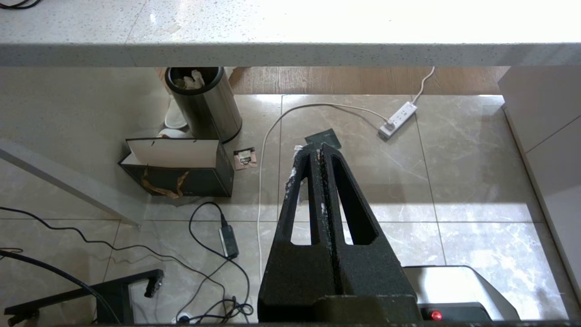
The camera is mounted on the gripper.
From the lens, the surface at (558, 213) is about 1022 millimetres away.
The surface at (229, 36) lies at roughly 358 millimetres from the camera.
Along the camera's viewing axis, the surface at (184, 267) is 1085 millimetres out.
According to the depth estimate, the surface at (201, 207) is 1185 millimetres from the camera.
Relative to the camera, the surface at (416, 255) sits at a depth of 1078 millimetres.
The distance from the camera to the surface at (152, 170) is 1119 millimetres.
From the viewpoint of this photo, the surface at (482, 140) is 1275 millimetres away.
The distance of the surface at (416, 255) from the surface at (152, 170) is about 1045 millimetres.
